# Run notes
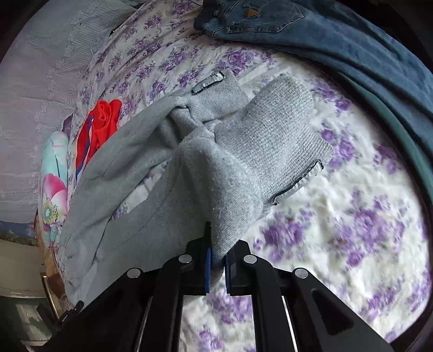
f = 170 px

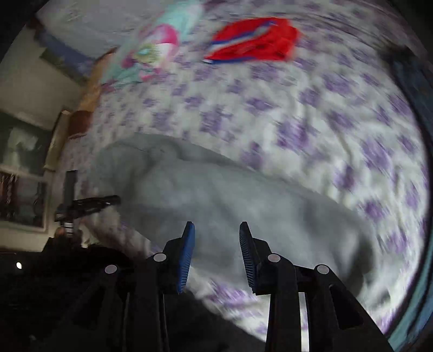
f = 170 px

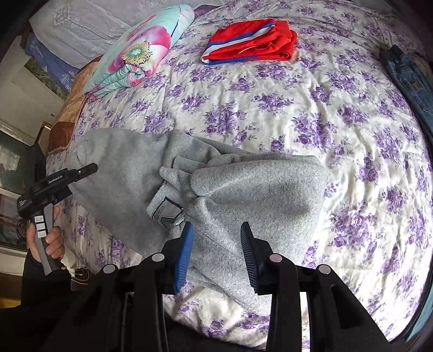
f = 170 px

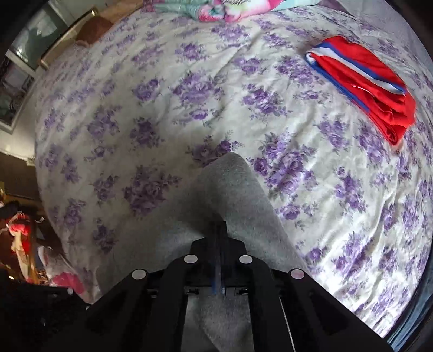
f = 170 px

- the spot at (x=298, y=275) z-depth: 6.3 centimeters
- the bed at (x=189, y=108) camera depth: 20.9 centimeters
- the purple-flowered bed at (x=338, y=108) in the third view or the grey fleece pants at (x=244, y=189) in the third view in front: the grey fleece pants
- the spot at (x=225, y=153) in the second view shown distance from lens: 29.6 centimeters
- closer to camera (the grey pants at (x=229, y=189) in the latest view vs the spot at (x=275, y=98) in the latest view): the grey pants at (x=229, y=189) in the latest view
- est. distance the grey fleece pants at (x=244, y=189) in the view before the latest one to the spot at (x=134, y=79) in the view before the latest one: 47.2 centimeters
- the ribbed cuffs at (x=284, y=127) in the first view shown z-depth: 8.5 centimeters
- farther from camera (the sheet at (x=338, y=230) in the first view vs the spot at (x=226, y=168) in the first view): the sheet at (x=338, y=230) in the first view
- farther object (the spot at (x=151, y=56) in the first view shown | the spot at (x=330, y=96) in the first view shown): the spot at (x=151, y=56) in the first view shown
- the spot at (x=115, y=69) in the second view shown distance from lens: 46.8 centimeters
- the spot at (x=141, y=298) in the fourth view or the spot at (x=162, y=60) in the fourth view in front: the spot at (x=141, y=298) in the fourth view
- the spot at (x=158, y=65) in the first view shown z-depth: 28.6 centimeters
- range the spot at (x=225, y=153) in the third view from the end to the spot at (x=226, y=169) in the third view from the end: 3.6 centimeters
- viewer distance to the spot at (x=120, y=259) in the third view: 27.1 centimeters
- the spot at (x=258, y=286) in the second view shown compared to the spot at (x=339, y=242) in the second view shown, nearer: the spot at (x=258, y=286) in the second view shown
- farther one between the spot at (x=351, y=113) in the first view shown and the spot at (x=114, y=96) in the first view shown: the spot at (x=114, y=96) in the first view shown
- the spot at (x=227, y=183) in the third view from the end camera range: 26.3 centimeters
